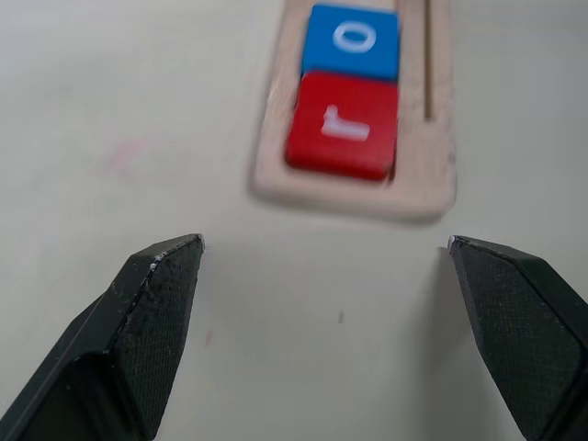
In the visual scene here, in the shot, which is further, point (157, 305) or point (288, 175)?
point (288, 175)

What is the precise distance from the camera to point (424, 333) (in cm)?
9.3

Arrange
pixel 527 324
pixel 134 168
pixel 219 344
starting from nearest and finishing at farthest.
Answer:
1. pixel 527 324
2. pixel 219 344
3. pixel 134 168

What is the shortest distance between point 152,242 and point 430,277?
78 millimetres

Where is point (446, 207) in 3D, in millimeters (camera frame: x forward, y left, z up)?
(100, -42, 5)

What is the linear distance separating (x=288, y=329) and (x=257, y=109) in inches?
2.80

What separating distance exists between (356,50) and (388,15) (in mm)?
22

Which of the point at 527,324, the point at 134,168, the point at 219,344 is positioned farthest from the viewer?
the point at 134,168

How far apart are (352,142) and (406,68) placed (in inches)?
1.46

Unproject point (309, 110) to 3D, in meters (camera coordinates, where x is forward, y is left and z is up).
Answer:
(0.105, -0.004, 0.033)

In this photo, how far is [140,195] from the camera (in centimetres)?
10.7

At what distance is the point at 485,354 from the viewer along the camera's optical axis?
0.082 meters

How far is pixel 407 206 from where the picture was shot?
0.099m

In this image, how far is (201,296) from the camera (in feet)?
0.315

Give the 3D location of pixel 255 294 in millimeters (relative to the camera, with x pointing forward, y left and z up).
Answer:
(96, 10, -19)

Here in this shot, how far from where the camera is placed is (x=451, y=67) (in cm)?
12.0

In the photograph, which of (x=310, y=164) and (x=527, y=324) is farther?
(x=310, y=164)

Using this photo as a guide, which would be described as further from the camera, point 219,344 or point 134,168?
point 134,168

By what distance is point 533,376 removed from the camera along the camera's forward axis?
6.6 centimetres

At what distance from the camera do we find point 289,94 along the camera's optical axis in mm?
114

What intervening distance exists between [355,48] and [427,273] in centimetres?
7.4

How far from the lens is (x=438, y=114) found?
11.1 cm

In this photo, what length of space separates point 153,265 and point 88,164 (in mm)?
60
